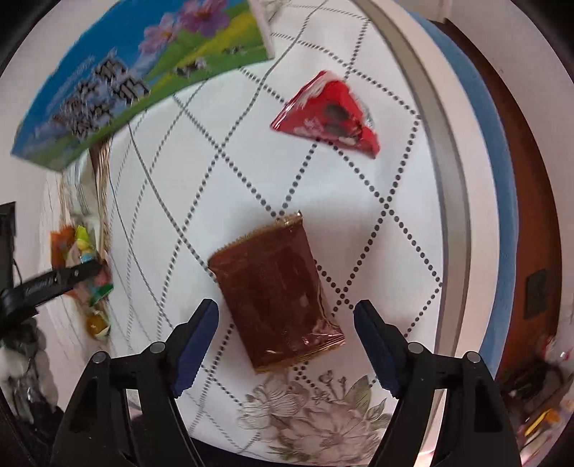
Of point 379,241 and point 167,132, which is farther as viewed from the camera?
point 167,132

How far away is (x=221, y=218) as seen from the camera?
0.448 ft

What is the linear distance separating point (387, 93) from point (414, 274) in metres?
0.113

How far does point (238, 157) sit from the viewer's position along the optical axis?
0.135m

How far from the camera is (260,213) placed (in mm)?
130

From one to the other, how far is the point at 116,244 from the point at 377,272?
0.221m

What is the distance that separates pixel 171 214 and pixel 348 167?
0.123 meters

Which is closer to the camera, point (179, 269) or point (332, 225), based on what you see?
point (332, 225)

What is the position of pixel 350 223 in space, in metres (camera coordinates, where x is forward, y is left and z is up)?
(0.120, -0.035, 0.011)

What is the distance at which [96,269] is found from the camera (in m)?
0.178

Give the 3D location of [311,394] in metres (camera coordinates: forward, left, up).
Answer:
(0.138, -0.019, -0.112)

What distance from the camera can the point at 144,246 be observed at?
0.153 m

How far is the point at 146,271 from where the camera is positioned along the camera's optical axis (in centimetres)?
15.3

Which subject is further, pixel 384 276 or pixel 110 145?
pixel 110 145

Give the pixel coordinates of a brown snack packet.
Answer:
(276, 291)

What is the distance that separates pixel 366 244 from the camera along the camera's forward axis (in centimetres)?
12.0

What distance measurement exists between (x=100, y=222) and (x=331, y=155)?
24.3cm

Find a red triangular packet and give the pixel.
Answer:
[328, 113]

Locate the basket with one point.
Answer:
(99, 180)

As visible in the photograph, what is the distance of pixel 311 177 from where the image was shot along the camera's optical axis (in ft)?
0.404
